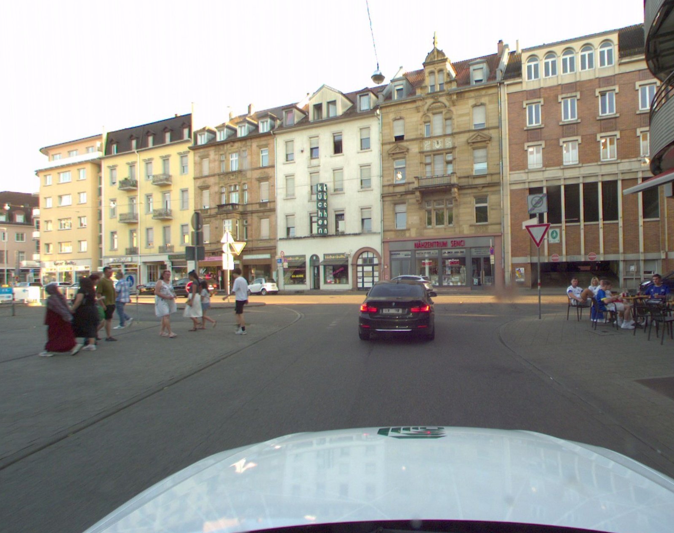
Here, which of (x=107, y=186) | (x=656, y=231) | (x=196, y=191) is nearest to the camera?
(x=656, y=231)

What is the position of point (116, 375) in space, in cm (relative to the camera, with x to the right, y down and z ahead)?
(-364, 182, 766)

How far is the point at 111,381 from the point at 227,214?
128ft

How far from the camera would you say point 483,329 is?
35.4ft

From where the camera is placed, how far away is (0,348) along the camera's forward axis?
35.1 feet

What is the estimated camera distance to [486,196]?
105 ft

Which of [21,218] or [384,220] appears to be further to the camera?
[21,218]

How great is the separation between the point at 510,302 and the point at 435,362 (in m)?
13.5

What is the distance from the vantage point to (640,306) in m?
7.97

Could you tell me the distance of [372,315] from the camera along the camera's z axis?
29.0 ft

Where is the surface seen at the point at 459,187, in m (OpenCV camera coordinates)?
(10.31, -6.43, 32.66)

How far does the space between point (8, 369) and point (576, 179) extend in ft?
105

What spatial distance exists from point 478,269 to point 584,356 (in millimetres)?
33607

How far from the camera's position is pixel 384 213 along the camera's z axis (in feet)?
120

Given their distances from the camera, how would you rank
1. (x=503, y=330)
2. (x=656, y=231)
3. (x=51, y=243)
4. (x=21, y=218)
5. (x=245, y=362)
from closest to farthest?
(x=245, y=362)
(x=503, y=330)
(x=656, y=231)
(x=51, y=243)
(x=21, y=218)

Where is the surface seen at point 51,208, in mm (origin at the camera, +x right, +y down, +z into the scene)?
(-37771, -7719, 63173)

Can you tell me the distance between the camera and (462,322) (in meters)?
12.3

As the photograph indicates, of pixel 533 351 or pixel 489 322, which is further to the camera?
pixel 489 322

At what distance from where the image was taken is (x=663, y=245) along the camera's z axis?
25.2m

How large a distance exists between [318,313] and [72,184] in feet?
182

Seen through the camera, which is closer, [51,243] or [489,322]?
[489,322]

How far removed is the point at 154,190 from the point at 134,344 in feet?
150

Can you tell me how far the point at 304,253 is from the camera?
41088 millimetres
